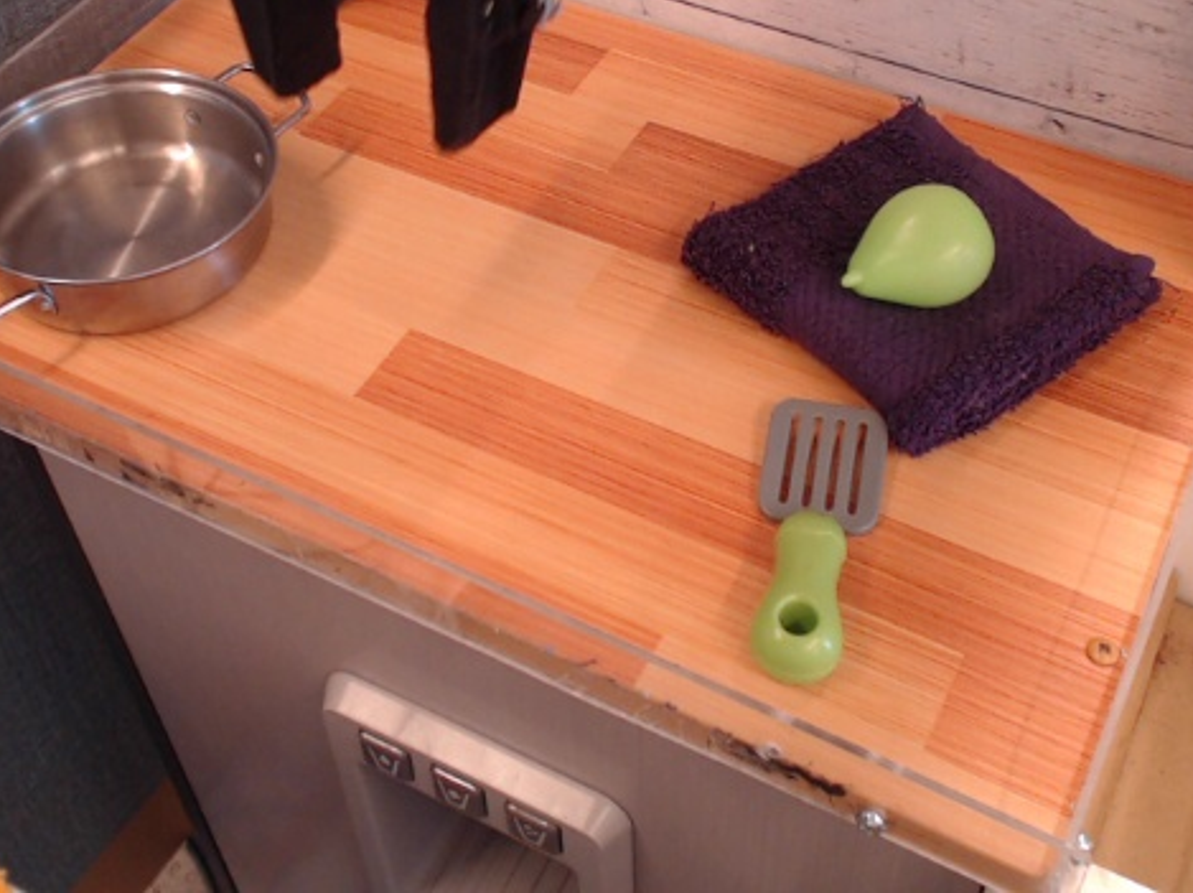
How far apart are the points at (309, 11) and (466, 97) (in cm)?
6.3
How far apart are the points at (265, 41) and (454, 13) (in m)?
0.065
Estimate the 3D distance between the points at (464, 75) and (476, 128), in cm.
1.6
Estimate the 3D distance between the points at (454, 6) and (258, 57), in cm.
7.1
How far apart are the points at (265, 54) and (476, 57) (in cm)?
6.9
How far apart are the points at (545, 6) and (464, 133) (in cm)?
4.0
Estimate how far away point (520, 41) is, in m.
0.386
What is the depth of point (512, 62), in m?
0.391
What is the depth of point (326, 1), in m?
0.413
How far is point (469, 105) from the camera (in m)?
0.374
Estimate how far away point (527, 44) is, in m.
0.385
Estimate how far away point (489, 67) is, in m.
0.368
